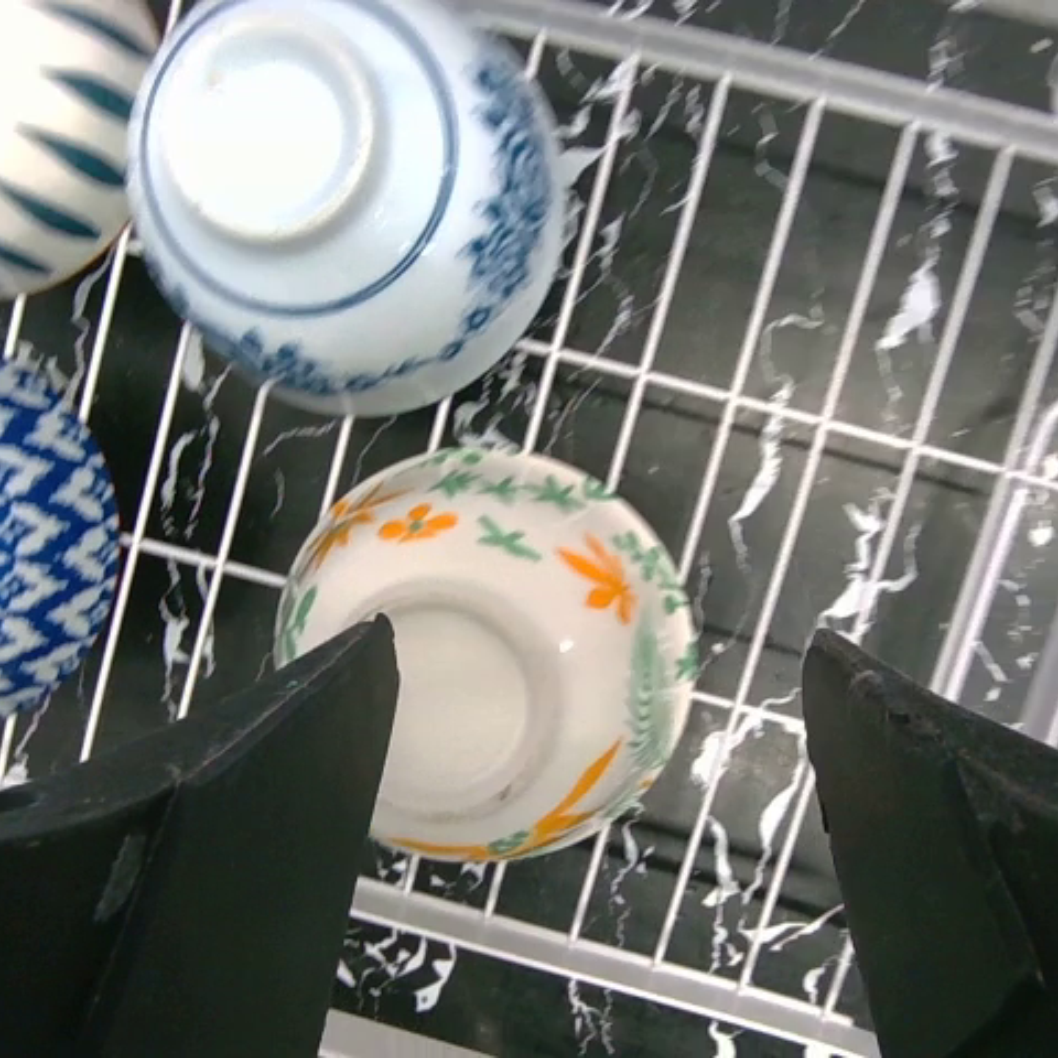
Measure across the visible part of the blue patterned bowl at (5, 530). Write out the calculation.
Physical span: about 10.1 cm
Opposite edges: (18, 362), (18, 710)
Span in pixels = 710 - 362 = 348 px
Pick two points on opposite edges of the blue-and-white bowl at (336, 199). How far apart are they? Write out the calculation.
Physical span: about 10.7 cm
Opposite edges: (131, 208), (565, 208)
Span in pixels = 565 - 131 = 434 px
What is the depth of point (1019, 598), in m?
0.283
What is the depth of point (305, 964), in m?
0.106
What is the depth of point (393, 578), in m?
0.195
